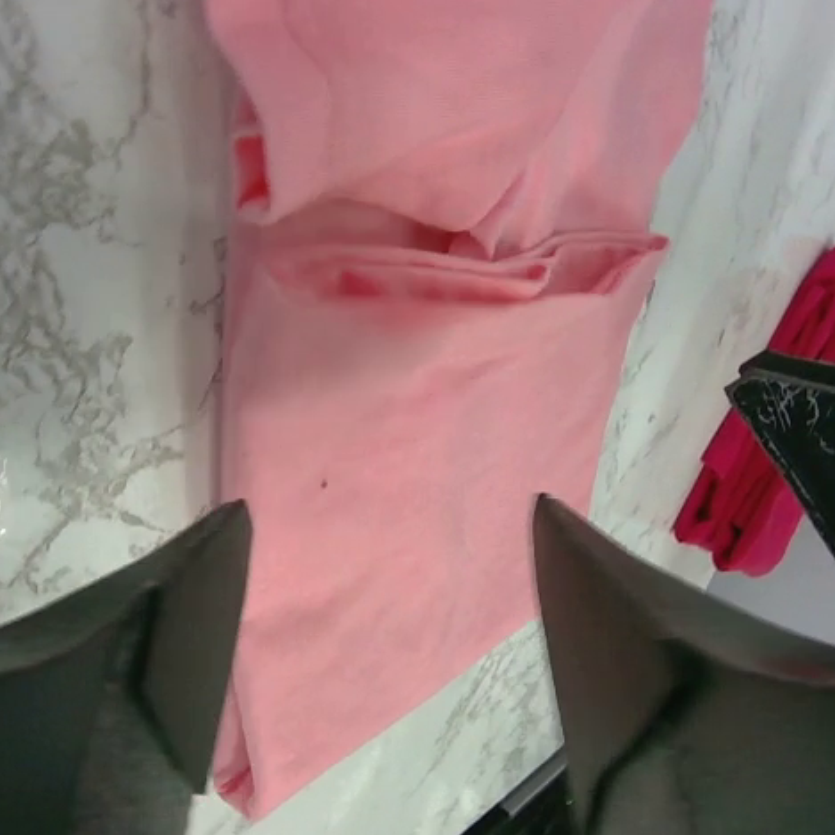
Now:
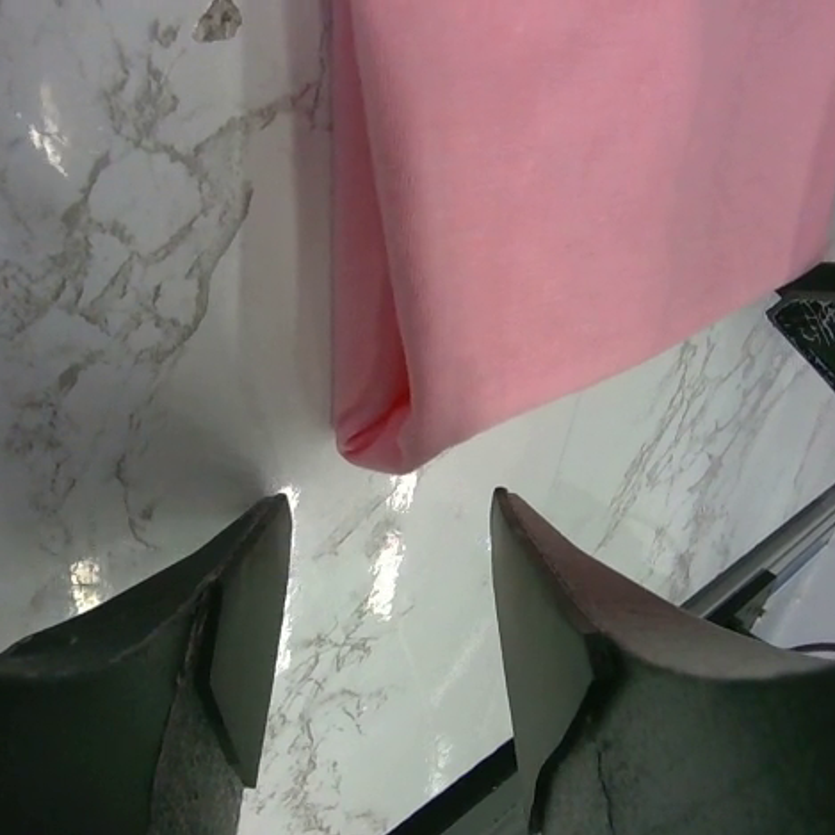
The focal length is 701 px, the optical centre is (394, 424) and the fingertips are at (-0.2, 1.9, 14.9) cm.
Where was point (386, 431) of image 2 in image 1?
[243, 785]
